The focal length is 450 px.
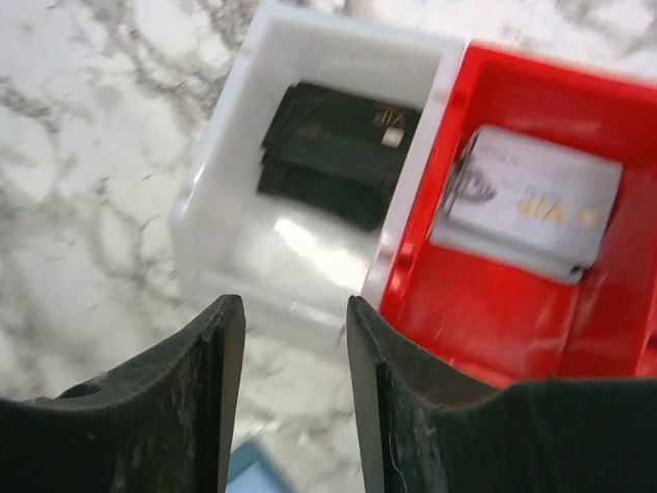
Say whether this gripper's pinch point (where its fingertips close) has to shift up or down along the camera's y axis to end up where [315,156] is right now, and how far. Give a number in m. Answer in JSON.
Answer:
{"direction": "up", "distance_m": 0.079}

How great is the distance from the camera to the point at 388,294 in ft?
0.699

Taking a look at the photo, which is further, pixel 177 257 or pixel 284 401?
pixel 284 401

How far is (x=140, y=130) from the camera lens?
33.8cm

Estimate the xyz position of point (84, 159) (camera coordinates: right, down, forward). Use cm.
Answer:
(-19.0, -6.8, 33.8)

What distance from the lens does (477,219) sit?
0.272 metres

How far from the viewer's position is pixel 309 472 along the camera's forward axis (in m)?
0.273

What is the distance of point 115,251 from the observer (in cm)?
31.8

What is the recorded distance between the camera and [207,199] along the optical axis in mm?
250

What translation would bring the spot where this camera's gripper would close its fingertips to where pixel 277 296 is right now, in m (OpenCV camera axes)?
(-0.018, 0.009, 0.108)

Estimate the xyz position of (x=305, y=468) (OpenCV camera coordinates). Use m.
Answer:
(-0.014, 0.138, 0.273)

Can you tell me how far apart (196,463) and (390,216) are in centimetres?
15.6

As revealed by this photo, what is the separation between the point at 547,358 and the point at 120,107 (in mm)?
352

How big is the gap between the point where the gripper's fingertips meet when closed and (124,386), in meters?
0.080

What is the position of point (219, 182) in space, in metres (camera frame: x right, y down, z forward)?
(-0.064, -0.037, 0.257)

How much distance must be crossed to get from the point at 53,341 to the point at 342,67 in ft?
0.904

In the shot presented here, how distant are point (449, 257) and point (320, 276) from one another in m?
0.083

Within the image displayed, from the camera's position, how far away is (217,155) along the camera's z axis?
24.5 cm

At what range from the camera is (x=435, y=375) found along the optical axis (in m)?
0.081

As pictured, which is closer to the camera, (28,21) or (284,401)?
(284,401)

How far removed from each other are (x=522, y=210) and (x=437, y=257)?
57mm

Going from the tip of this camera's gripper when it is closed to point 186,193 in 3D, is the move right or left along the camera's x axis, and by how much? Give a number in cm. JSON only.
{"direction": "left", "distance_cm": 6.5}

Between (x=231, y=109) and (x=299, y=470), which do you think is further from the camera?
(x=299, y=470)

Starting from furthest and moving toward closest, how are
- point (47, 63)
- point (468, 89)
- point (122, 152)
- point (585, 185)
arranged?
point (47, 63) > point (122, 152) > point (585, 185) > point (468, 89)

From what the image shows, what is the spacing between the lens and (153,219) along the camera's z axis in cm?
32.0

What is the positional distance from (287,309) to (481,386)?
185mm

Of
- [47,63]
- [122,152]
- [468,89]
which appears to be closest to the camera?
[468,89]
